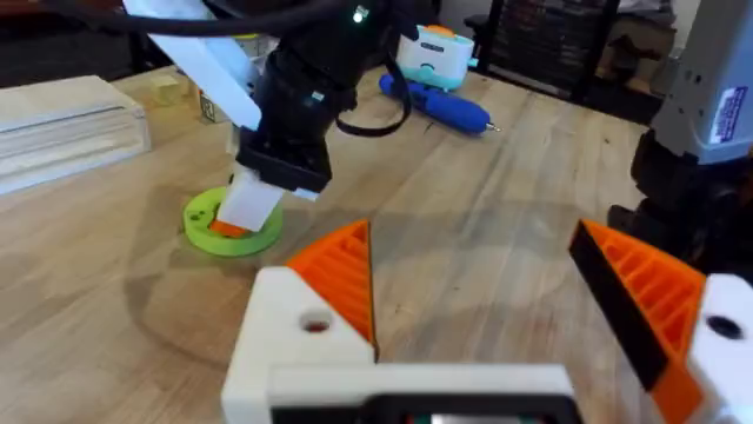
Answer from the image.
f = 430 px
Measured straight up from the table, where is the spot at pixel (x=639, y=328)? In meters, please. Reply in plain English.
The spot at pixel (x=639, y=328) is 0.198 metres above the table.
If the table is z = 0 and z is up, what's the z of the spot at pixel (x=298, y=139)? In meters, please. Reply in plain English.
Measured up from the table, the spot at pixel (x=298, y=139) is at 0.138 metres.
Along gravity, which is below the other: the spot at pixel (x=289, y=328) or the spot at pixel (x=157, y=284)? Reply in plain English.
Of the spot at pixel (x=289, y=328) and the spot at pixel (x=157, y=284), the spot at pixel (x=157, y=284) is lower.
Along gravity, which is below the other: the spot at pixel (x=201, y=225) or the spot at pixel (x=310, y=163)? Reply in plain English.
Of the spot at pixel (x=201, y=225) and the spot at pixel (x=310, y=163), the spot at pixel (x=201, y=225) is lower.
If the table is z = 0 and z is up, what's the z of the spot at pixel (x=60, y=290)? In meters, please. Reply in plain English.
The spot at pixel (x=60, y=290) is 0.000 metres above the table.
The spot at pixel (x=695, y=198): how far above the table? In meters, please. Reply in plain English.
Measured up from the table, the spot at pixel (x=695, y=198) is at 0.113 metres.
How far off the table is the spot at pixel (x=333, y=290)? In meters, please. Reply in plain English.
The spot at pixel (x=333, y=290) is 0.190 metres above the table.
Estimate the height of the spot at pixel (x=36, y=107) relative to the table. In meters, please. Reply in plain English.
The spot at pixel (x=36, y=107) is 0.052 metres above the table.
